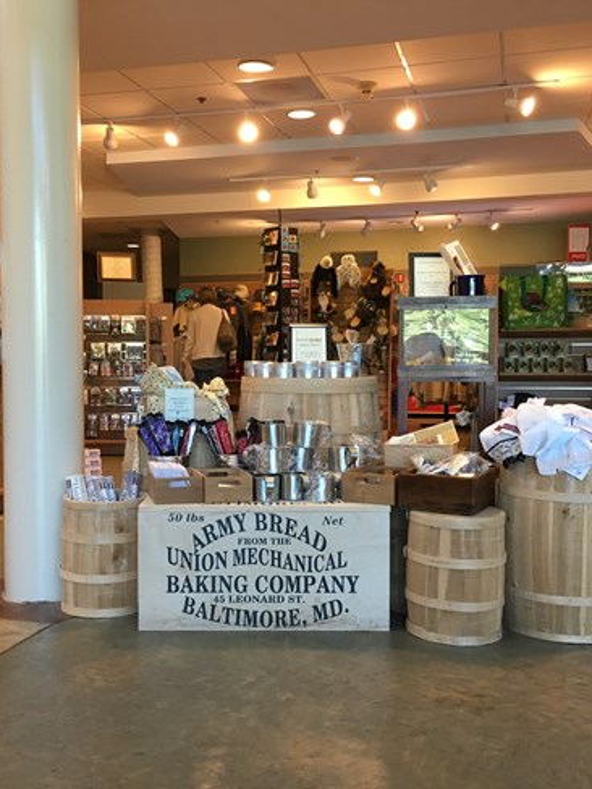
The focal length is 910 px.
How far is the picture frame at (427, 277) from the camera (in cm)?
503.1
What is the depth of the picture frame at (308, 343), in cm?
471.5
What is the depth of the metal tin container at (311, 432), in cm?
412.9
